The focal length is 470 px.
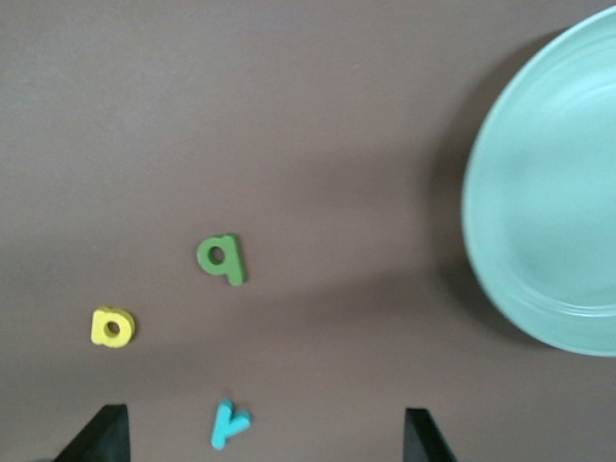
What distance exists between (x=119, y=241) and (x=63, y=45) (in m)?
0.12

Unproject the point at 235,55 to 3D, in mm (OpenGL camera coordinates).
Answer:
(-40, 98, -264)

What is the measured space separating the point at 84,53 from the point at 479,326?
0.29m

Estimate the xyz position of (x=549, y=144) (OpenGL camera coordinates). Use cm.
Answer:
(13.9, 4.9, -27.2)

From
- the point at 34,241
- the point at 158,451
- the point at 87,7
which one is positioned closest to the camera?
the point at 87,7

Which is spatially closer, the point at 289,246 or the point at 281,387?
the point at 289,246

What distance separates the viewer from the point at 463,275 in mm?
294

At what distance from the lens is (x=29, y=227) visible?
28.5 centimetres

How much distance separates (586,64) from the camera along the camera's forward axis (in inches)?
10.24

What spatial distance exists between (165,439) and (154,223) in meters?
0.15

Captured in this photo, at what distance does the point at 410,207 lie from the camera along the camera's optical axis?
0.28m

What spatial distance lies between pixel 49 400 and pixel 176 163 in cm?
19.0

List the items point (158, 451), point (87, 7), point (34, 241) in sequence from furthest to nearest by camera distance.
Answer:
point (158, 451) > point (34, 241) > point (87, 7)

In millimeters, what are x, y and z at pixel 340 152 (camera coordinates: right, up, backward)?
(19, 46, -276)

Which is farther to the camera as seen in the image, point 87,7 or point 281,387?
point 281,387

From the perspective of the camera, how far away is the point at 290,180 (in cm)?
28.0

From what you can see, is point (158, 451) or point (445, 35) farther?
point (158, 451)

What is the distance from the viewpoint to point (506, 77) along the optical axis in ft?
0.88

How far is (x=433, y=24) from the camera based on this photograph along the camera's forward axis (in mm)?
261

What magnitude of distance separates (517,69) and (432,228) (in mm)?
100

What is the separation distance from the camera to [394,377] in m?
0.31

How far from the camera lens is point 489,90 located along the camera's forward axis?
0.882 ft

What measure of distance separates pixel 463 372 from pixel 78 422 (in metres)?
0.27
